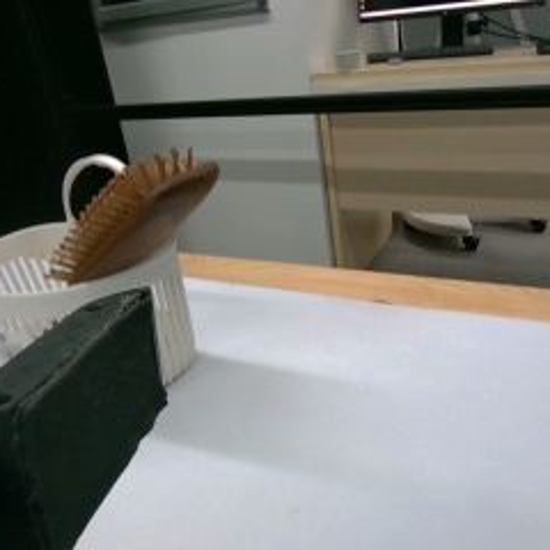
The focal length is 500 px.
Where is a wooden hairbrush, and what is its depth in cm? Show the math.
Location: (131, 218)
Endpoints: (101, 193), (159, 244)
Apparent span = √((159 − 101)² + (244 − 193)²) = 77 px
Real span ≈ 4.4 cm
Depth = focal length × real span / apparent span = 500 × 4.4 / 77 = 28.6 cm
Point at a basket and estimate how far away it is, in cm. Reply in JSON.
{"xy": [17, 303], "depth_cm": 29.5}
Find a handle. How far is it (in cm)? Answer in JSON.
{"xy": [104, 161], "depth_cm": 36.7}
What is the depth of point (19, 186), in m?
1.499
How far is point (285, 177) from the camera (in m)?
1.600
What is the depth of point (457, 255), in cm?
193.9
